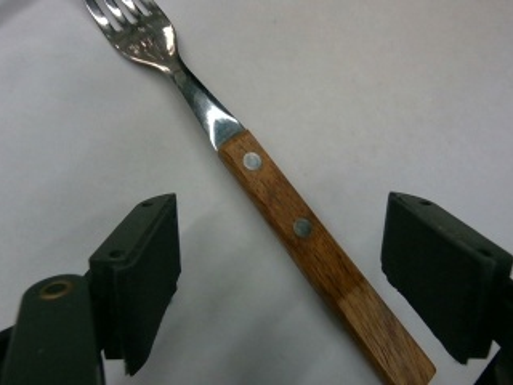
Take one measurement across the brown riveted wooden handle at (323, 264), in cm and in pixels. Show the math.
Physical size ≈ 1.4 cm
Endpoints: (306, 278), (342, 250)
Size in the image = √((342 - 306)² + (278 - 250)²) = 46 px
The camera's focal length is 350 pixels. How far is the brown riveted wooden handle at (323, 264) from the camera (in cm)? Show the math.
Depth = focal length × physical size / size in the image = 350 × 1.4 / 46 = 10.7 cm
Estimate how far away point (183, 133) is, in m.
0.13
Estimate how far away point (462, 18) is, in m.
0.15
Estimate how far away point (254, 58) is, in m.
0.14
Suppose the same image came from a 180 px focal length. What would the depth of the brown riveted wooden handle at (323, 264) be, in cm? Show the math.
Depth = focal length × physical size / size in the image = 180 × 1.4 / 46 = 5.5 cm
